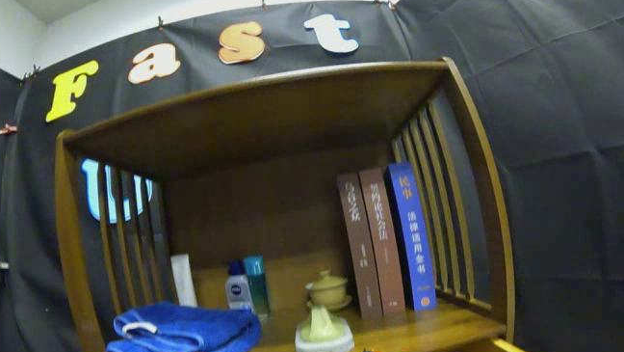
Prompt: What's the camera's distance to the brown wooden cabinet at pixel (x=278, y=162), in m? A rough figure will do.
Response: 0.71 m

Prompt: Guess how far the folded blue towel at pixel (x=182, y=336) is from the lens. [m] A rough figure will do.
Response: 0.32 m

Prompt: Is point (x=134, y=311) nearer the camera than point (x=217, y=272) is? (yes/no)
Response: yes

